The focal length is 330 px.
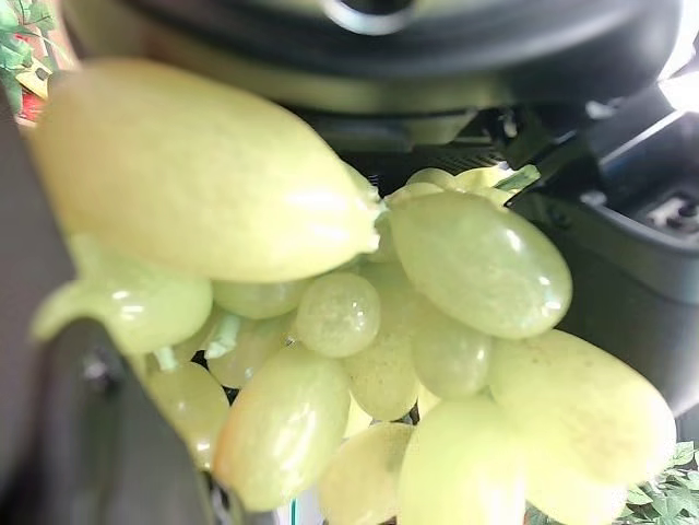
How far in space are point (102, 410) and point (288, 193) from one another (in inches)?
1.63

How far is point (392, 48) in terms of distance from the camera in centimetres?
4.5

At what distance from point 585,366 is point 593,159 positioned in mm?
36

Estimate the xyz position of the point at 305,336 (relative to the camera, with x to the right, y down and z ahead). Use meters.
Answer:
(-0.013, 0.014, 0.072)

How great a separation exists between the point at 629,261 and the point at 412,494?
0.057 meters

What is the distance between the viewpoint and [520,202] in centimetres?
6.4

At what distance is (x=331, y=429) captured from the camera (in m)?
0.077

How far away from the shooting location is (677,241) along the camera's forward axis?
0.051 meters

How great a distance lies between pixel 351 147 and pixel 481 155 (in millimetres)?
33

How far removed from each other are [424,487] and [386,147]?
2.55 inches

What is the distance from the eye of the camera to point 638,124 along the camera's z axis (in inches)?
1.94

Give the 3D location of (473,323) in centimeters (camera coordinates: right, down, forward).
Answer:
(2.1, 1.0, 6.4)

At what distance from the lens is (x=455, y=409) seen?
0.068 meters

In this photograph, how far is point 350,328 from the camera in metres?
0.070

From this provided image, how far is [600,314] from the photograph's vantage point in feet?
0.198

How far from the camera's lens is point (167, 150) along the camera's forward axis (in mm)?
45

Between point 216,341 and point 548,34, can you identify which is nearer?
point 548,34

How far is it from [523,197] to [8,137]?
81mm

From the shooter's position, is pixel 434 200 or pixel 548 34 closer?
pixel 548 34

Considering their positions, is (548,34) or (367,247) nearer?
(548,34)

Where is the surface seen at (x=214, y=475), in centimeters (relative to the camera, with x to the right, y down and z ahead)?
(-3.2, 4.3, 7.0)
